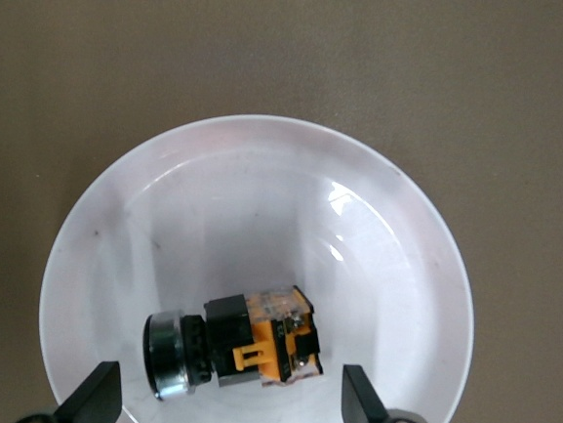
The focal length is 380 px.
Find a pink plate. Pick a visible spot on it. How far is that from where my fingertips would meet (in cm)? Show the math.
Where the fingertips would meet: pixel (235, 373), depth ≈ 16.4 cm
Pink plate: pixel (238, 195), depth ≈ 16.8 cm
Ahead = object depth - fingertip depth = 16.8 - 16.4 = 0.4 cm
Right of the fingertips ≈ 0.1 cm
Down from the fingertips ≈ -7.8 cm
Total distance = √(ahead² + right² + down²) = √(0.4² + 0.1² + (-7.8)²) = 7.8 cm
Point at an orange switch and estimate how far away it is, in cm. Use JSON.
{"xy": [256, 346], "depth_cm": 14.6}
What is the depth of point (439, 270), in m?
0.162
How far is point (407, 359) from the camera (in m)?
0.175
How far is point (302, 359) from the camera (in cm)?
14.9
